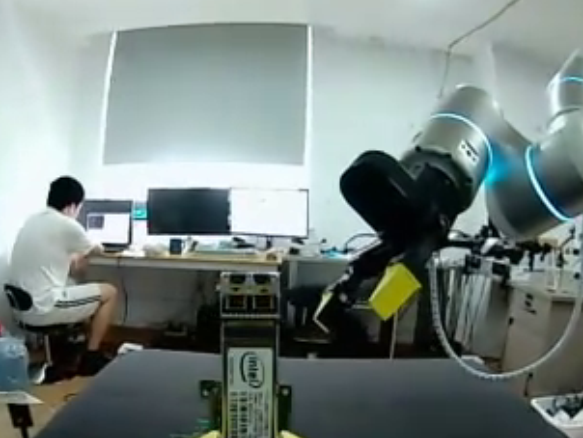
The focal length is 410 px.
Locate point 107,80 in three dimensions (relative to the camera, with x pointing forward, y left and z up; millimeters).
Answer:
(3095, 1526, 1248)

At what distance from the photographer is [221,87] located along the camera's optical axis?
307.8 cm

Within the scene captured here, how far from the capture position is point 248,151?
3.079 m

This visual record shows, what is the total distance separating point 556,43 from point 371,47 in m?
1.685

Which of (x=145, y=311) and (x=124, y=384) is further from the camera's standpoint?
(x=145, y=311)

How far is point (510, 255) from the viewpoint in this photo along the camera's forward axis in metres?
2.011

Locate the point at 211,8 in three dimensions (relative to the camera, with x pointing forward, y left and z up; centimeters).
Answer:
(287.5, 57.8, 169.1)

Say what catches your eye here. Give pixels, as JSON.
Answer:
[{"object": "optical module", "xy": [249, 383]}]

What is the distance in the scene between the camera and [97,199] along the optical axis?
2.856m

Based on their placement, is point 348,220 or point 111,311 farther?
point 348,220

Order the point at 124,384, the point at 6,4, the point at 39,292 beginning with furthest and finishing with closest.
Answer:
1. the point at 6,4
2. the point at 39,292
3. the point at 124,384

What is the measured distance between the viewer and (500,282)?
6.657ft

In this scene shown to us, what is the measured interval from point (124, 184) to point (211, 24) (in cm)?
152.2

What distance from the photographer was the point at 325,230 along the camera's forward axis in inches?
119.89

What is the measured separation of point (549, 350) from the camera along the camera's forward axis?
1.615 metres

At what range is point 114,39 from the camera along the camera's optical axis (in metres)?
3.091

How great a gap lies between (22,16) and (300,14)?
7.022ft

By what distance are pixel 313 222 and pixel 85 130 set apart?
205.8cm
